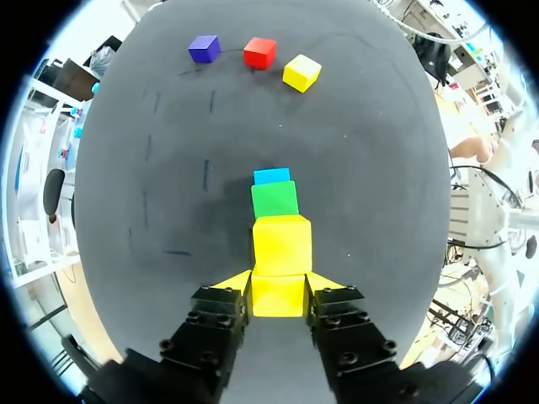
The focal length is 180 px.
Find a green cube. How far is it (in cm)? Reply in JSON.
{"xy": [274, 198], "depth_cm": 12.0}
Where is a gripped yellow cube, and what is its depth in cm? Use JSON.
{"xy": [278, 295], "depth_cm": 9.2}
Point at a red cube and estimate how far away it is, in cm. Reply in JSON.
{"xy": [258, 61], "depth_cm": 15.8}
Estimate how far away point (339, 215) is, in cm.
18.5
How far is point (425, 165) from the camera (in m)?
0.19
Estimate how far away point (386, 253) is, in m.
0.19
